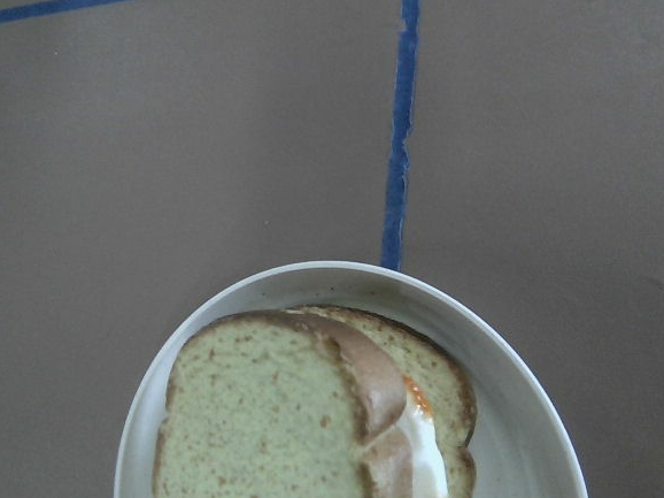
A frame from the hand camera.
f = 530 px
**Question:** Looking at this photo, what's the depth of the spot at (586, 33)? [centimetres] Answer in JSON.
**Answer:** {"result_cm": 23.4}

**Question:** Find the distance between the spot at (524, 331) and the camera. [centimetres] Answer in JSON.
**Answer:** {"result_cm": 22.4}

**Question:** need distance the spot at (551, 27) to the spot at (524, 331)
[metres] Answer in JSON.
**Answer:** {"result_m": 0.136}

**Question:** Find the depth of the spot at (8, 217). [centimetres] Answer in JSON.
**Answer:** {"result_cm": 33.9}

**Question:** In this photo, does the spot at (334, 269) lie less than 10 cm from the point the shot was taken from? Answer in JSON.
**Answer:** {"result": false}

